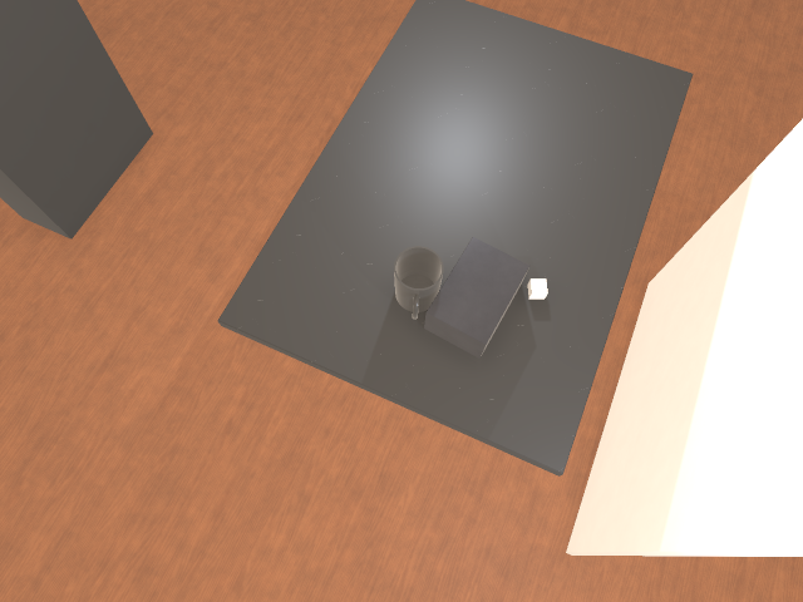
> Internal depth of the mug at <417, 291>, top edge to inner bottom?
Approx. 0.100m.
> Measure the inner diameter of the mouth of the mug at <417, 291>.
Approx. 0.079m.
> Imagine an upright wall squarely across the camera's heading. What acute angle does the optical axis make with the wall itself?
Approx. 24°.
